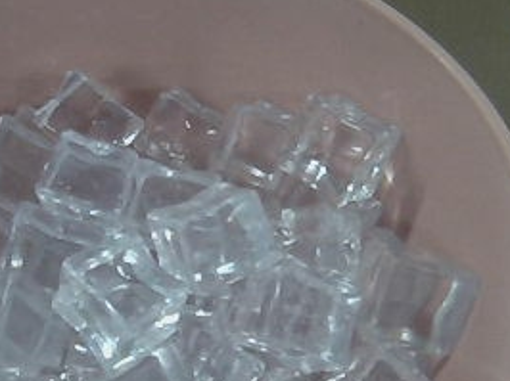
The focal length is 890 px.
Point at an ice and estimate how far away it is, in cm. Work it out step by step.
Position in the image: (211, 238)
Edge pixels: (159, 262), (265, 218)
Span in the image = √((265 − 159)² + (262 − 218)²) = 115 px
Real span ≈ 3.0 cm
Depth = focal length × real span / span in the image = 890 × 3.0 / 115 = 23.2 cm
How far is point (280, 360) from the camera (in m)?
0.222
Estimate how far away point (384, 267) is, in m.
0.228
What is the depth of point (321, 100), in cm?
25.3
